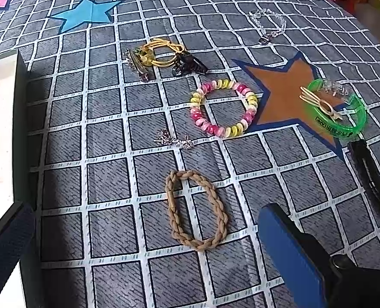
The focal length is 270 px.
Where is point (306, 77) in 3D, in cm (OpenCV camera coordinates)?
(14.1, -8.5, 28.5)

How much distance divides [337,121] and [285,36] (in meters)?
0.158

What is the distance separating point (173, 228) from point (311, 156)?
0.452 feet

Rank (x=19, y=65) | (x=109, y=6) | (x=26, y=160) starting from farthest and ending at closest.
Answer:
(x=109, y=6), (x=19, y=65), (x=26, y=160)

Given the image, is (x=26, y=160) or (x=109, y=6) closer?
(x=26, y=160)

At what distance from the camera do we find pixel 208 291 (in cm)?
16.2

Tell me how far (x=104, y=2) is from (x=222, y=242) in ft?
1.345

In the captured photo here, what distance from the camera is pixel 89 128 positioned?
0.754ft

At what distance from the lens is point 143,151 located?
0.220 metres

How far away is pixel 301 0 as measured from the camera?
0.437 meters

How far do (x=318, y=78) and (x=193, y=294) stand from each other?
0.265 meters

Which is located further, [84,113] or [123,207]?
[84,113]

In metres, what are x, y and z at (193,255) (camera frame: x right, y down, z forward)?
(0.004, 0.070, 0.175)

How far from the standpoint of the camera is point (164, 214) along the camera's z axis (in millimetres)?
191

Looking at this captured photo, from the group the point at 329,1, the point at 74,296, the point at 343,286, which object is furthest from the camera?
the point at 329,1

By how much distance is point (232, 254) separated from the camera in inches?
6.92

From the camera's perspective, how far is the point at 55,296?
0.485 feet

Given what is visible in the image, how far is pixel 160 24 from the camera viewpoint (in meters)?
0.334

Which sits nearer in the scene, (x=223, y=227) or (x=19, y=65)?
(x=223, y=227)

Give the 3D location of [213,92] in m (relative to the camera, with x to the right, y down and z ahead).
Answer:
(0.025, -0.061, 0.263)

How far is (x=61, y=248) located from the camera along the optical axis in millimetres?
168

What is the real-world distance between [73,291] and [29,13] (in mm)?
466

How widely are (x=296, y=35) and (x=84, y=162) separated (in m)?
0.333
